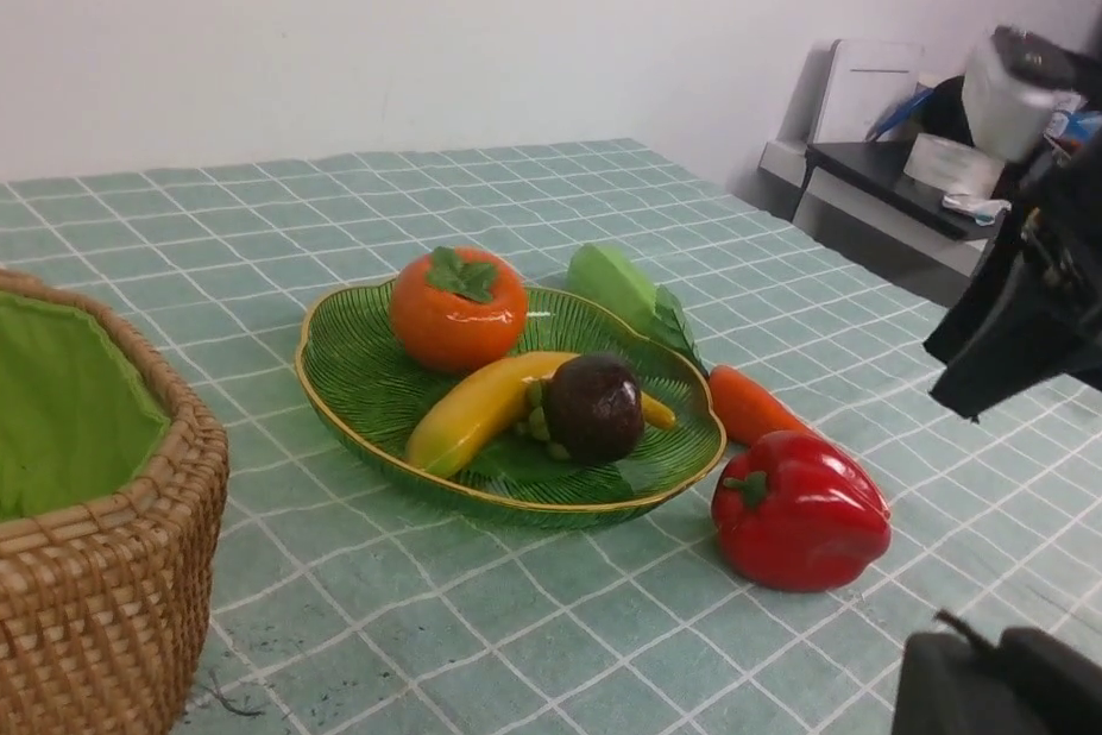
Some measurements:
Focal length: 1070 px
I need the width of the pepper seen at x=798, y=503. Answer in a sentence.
The width across the pepper seen at x=798, y=503 works out to 86 mm.
